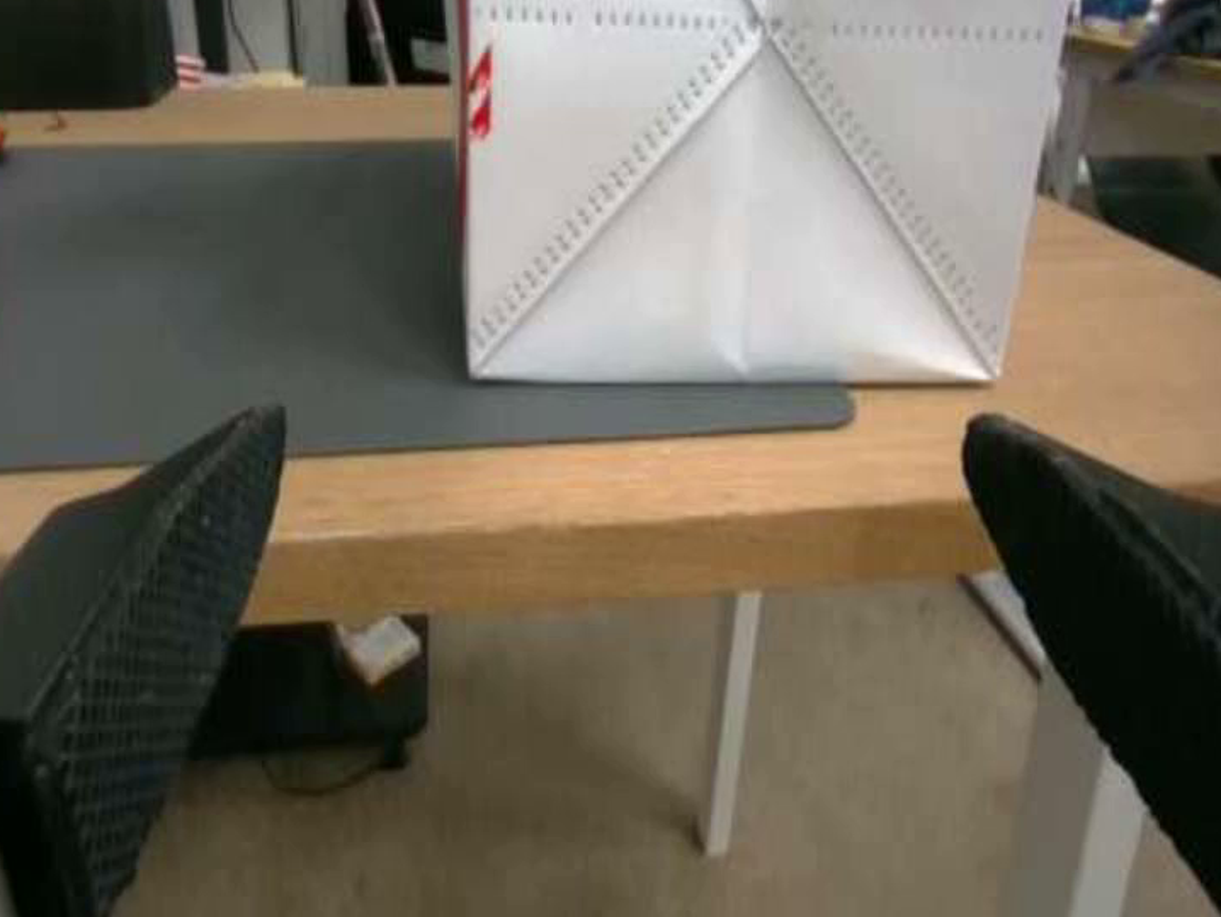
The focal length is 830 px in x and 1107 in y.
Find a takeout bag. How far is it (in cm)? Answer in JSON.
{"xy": [754, 7], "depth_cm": 27.0}
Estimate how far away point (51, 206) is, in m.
0.475
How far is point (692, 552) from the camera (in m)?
0.250
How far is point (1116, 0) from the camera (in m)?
1.360
